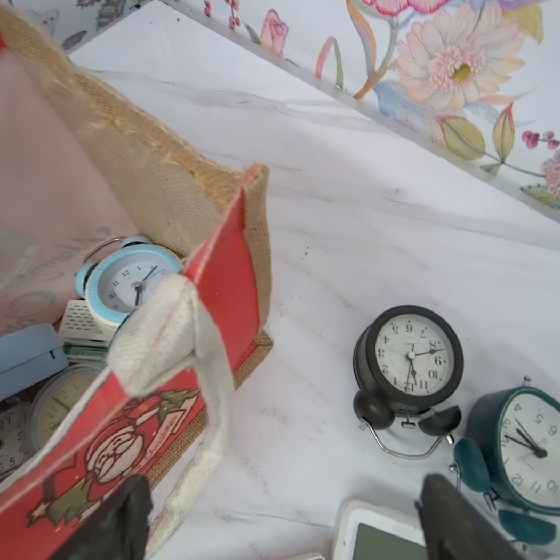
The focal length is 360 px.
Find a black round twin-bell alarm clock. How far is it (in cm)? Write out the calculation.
Position in the image: (408, 352)
Opposite edges: (357, 382), (459, 382)
Apparent size = 459 - 357 = 102 px
True size ≈ 8.1 cm
Depth = focal length × true size / apparent size = 360 × 8.1 / 102 = 28.6 cm
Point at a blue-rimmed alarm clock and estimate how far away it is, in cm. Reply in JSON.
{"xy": [116, 281], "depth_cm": 29.6}
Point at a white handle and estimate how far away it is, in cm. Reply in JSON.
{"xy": [169, 337], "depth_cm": 11.3}
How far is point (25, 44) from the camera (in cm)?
17.7
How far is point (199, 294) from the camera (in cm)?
11.9
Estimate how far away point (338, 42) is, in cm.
46.8
